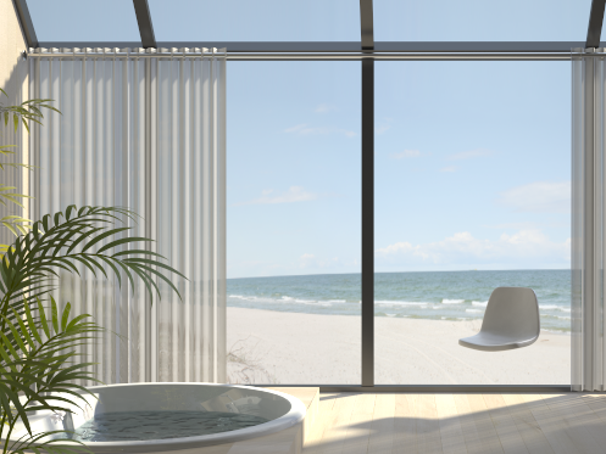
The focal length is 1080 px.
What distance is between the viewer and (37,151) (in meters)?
6.70

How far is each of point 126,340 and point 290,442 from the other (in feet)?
7.21

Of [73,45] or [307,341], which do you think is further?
[307,341]

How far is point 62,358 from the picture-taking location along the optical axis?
10.2 ft

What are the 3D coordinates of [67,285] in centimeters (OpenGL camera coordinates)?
(-142, -35, -671)

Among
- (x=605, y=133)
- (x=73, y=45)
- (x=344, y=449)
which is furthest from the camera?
(x=73, y=45)

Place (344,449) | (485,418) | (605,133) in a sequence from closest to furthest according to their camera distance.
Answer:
1. (344,449)
2. (485,418)
3. (605,133)

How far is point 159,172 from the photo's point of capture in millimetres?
6604

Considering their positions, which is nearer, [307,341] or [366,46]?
[366,46]

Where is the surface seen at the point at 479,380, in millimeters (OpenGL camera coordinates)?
(2762, -2402, -16729)

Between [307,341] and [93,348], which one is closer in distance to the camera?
[93,348]

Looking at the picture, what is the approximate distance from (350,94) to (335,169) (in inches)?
47.3

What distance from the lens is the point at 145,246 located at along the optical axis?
6.68 m

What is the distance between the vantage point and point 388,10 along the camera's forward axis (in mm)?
16780

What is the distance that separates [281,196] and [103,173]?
1015 cm

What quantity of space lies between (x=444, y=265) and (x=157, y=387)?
11099 mm

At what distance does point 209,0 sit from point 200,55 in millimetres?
10318

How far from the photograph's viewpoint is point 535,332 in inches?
240

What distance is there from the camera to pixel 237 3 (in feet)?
54.6

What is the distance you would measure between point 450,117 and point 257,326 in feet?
14.5

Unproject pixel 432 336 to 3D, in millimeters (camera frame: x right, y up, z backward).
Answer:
(2026, -1719, -16822)

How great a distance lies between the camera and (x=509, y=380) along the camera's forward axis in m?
16.6

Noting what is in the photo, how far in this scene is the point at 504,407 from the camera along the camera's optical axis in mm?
6089
